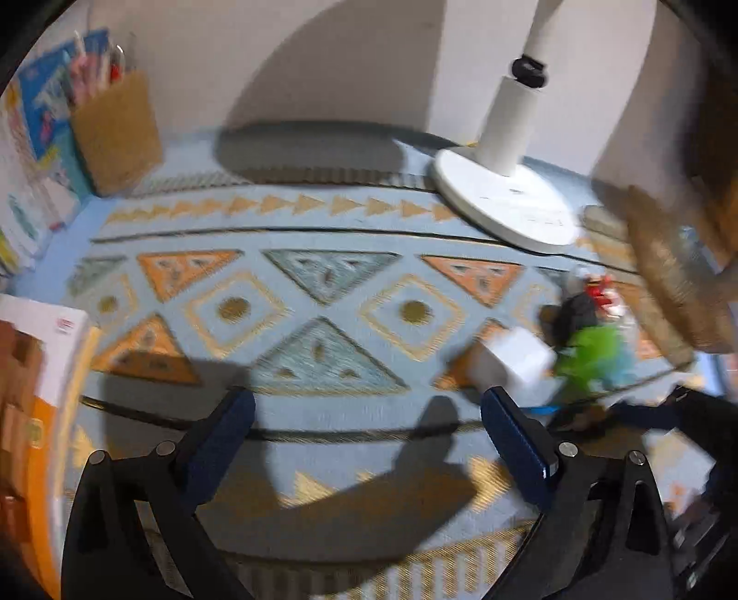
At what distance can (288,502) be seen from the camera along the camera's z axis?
0.09 metres

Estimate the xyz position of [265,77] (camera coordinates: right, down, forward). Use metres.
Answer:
(-0.106, -0.242, 0.211)

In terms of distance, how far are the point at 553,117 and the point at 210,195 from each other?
0.39 meters

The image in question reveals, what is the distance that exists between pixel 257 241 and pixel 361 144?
0.17 meters

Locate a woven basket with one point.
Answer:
(669,268)

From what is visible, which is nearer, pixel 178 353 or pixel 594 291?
pixel 178 353

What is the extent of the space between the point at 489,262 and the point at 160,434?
0.22 m

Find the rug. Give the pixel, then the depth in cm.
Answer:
[323,296], 15.3 cm

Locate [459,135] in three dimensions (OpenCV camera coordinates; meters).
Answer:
(0.110, -0.205, 0.277)

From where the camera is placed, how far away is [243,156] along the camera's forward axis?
232 mm

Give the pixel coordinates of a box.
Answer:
(33, 396)

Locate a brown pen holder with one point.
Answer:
(116, 133)

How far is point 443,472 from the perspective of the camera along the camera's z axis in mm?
108

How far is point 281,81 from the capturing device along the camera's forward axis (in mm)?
218

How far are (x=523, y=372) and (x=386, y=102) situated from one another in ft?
0.95

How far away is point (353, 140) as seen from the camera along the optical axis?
0.26 meters

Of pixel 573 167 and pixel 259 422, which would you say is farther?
pixel 573 167

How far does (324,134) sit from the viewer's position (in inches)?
10.28

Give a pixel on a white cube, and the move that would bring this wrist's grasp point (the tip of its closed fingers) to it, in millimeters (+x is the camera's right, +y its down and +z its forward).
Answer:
(514, 357), offset (69, -12, -13)

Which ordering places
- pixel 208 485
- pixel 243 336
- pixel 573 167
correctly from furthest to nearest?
pixel 573 167 > pixel 243 336 > pixel 208 485

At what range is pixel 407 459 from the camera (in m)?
0.11

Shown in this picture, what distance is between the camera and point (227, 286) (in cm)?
14.9
